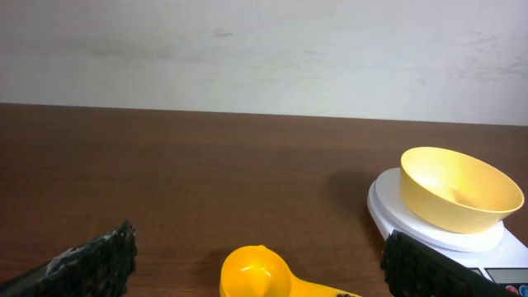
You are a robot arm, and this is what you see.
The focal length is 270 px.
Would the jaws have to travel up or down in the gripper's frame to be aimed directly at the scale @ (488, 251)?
The gripper should go down.
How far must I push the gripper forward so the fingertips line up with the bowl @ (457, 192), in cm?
Around 21.2 centimetres to go.
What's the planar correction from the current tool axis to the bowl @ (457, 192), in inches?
It's 9.8 inches to the right and 5.1 inches down.
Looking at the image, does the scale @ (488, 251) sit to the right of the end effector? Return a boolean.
true
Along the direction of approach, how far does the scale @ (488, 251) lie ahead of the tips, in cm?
About 13.9 centimetres, forward only.
